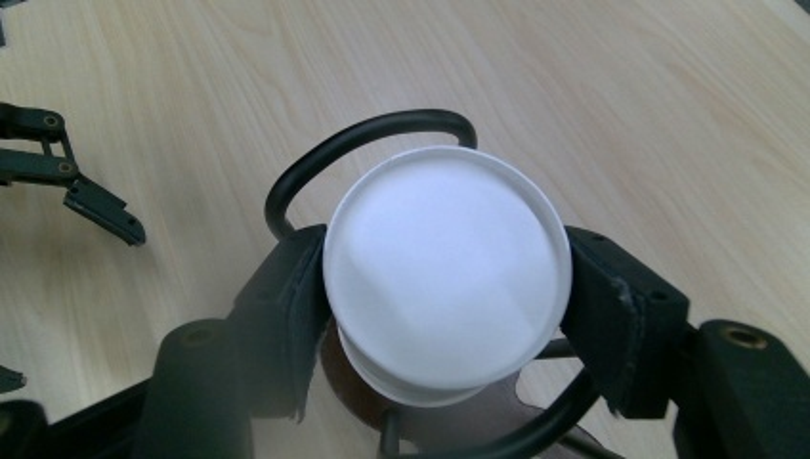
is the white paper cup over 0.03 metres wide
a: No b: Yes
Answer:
b: Yes
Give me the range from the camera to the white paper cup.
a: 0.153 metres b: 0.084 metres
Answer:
b: 0.084 metres
